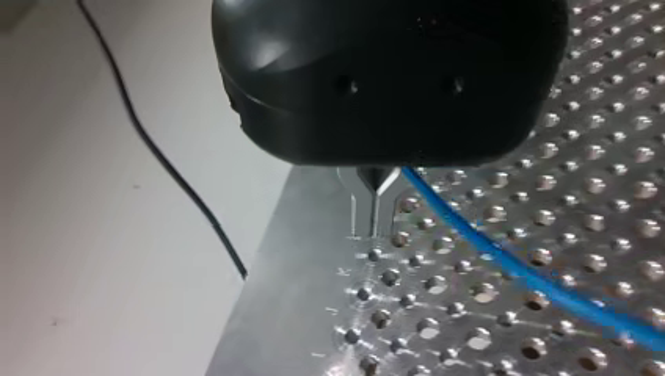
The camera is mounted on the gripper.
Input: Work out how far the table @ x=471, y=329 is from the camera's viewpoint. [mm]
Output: Roughly 194 mm
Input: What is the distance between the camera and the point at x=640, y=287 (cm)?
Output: Roughly 18.6 cm
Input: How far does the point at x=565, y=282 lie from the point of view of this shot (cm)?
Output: Roughly 19.5 cm
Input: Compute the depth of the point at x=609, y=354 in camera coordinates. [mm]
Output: Roughly 176 mm
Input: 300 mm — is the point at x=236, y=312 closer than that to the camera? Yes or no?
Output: Yes
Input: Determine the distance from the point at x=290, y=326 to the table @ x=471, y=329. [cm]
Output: Roughly 7.9 cm
